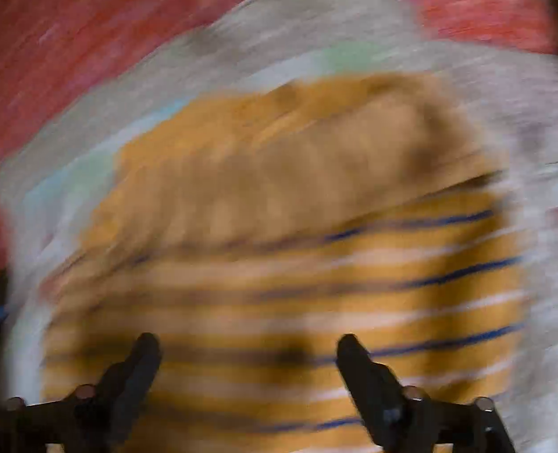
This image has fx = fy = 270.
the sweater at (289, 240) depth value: 186 millimetres.
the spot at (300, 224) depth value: 193 millimetres.
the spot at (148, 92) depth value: 337 millimetres.
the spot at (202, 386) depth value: 135 millimetres.
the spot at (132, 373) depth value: 71 millimetres.
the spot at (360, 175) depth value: 197 millimetres.
